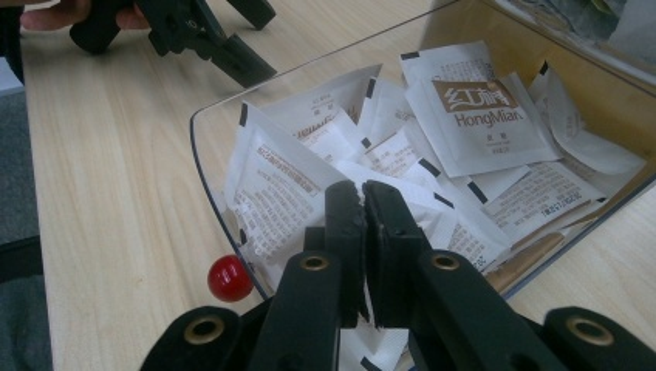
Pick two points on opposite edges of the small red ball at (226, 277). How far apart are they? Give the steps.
Real size: about 1.5 cm
Edges: (218, 260), (237, 299)
Size in the image = sqrt((237 - 218)^2 + (299 - 260)^2) = 43 px
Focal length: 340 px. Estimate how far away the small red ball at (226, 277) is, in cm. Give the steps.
Distance = focal length * real size / size in the image = 340 * 1.5 / 43 = 11.9 cm
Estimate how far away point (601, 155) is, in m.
0.14
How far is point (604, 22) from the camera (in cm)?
10.6
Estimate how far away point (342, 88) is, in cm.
16.4
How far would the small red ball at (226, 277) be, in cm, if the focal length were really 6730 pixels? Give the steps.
Distance = focal length * real size / size in the image = 6730 * 1.5 / 43 = 234.8 cm
